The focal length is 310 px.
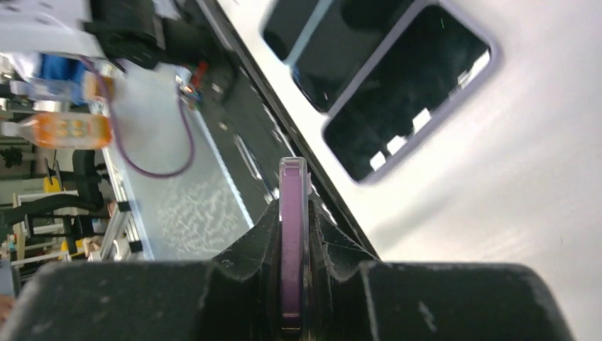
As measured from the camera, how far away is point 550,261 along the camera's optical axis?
7.64 inches

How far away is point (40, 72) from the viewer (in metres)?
0.869

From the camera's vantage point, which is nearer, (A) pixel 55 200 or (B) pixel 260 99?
(B) pixel 260 99

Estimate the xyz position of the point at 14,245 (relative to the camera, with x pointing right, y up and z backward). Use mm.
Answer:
(-3504, -909, -3745)

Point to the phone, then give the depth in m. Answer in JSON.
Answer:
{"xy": [292, 213], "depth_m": 0.110}

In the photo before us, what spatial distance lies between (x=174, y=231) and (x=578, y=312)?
21.65 inches

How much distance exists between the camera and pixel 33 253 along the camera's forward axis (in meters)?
3.596

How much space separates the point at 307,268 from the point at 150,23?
0.384m

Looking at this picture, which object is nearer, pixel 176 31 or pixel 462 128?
pixel 462 128

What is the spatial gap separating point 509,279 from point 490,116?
21.6cm

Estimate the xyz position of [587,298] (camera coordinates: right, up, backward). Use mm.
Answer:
(173, -76, -184)

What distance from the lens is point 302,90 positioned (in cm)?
31.9

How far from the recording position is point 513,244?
207 millimetres

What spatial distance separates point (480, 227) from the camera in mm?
220

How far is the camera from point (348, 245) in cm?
9.0

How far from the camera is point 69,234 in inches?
91.18

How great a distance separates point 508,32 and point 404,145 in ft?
0.332

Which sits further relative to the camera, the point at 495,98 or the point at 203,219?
the point at 203,219
